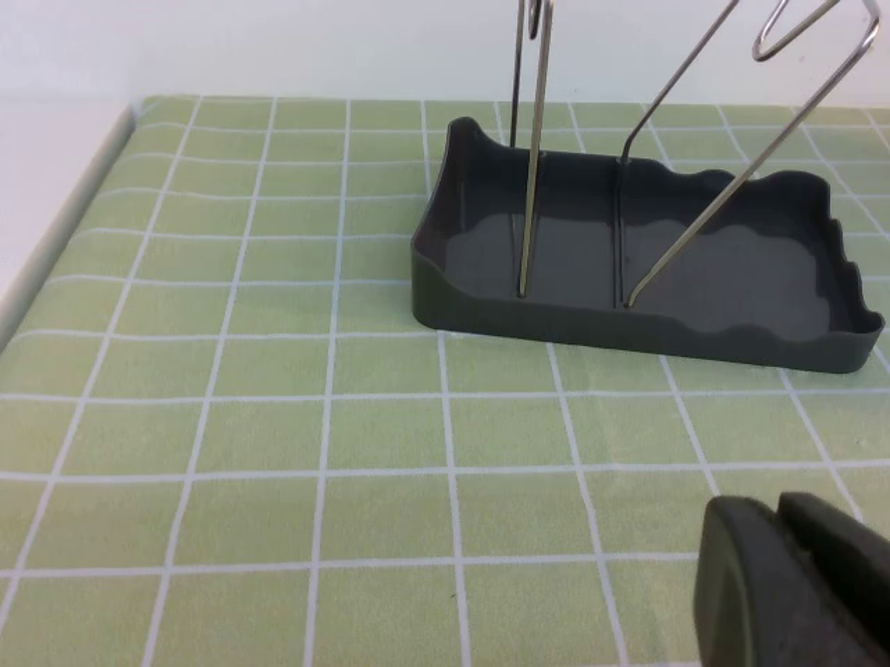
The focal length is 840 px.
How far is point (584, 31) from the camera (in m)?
0.560
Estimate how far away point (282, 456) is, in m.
0.332
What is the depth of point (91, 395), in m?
0.357
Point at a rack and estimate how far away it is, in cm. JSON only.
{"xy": [654, 300], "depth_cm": 41.3}
